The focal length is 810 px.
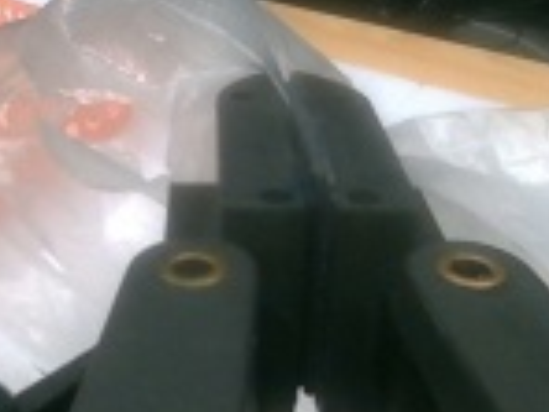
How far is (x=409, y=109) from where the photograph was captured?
47.2 centimetres

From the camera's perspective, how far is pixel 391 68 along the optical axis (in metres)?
0.535

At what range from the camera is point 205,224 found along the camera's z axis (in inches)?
3.33

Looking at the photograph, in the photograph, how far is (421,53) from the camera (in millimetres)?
555

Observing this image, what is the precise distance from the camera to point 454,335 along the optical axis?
6.6 cm

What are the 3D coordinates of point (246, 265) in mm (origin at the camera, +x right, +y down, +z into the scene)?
(-3, 5, 74)

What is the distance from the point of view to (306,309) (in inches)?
3.36

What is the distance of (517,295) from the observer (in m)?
0.072

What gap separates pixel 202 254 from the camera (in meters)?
0.075

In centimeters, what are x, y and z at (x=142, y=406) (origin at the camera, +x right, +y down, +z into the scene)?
(-0.9, 1.4, 5.8)

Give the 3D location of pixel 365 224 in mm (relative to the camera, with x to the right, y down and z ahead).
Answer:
(9, 2, 80)

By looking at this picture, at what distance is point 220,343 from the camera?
0.212ft
